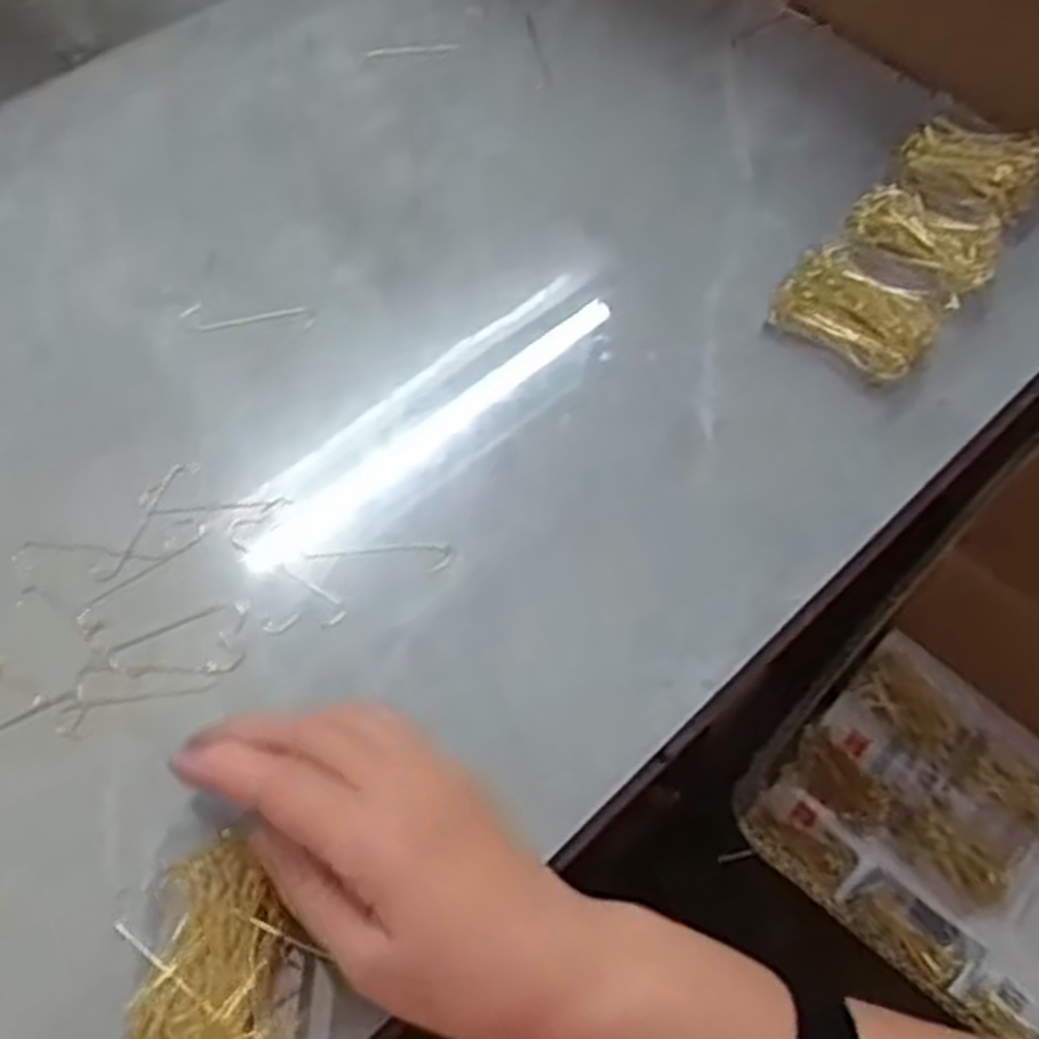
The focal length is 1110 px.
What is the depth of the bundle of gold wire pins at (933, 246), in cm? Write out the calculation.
Edge pixels: (849, 215), (995, 267)
Actual size ≈ 7.9 cm
Size in pixels = √((995 − 849)² + (267 − 215)²) = 155 px
Distance = focal length × actual size ÷ size in pixels = 1110 × 7.9 ÷ 155 = 56.6 cm
